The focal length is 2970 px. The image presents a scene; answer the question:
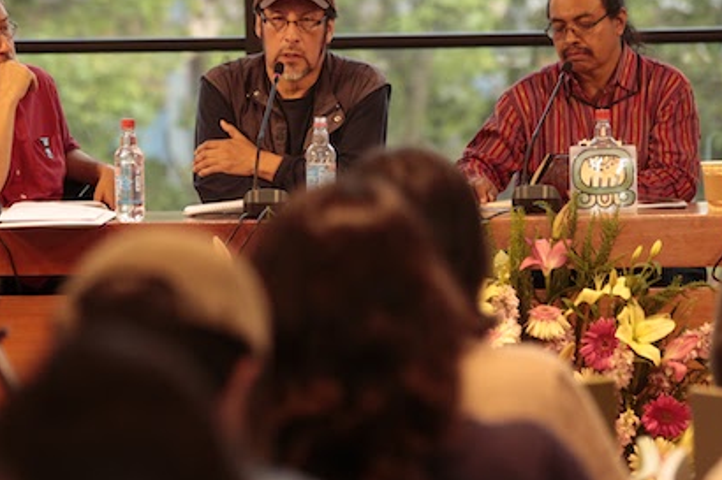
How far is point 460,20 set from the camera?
1037 cm

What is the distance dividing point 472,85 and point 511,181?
145cm

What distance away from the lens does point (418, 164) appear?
12.3 feet

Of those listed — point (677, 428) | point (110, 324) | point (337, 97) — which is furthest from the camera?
point (337, 97)

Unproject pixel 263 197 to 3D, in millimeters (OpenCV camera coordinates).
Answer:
(-222, -96, 6732)

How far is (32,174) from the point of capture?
8112 millimetres

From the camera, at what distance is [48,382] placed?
5.49 ft

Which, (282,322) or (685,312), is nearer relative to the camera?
(282,322)

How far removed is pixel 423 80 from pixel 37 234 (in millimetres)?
3930

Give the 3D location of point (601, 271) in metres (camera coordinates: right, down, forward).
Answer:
(0.51, 0.07, 6.32)

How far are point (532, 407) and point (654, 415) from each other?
282 centimetres

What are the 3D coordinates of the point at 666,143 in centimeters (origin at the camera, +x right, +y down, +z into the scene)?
(82, -26, 794)

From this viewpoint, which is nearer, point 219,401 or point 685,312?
point 219,401

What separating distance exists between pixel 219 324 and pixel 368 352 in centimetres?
31

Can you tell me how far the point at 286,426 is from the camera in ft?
8.97

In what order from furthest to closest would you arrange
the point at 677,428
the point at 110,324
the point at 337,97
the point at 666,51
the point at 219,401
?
the point at 666,51 > the point at 337,97 > the point at 677,428 > the point at 219,401 > the point at 110,324

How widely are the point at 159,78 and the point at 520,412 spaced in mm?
7187

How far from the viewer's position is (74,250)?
673 cm

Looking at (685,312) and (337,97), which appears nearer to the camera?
(685,312)

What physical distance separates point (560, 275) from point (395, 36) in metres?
4.11

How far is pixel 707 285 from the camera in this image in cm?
651

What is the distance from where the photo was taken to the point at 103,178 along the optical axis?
314 inches

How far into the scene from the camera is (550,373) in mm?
3430
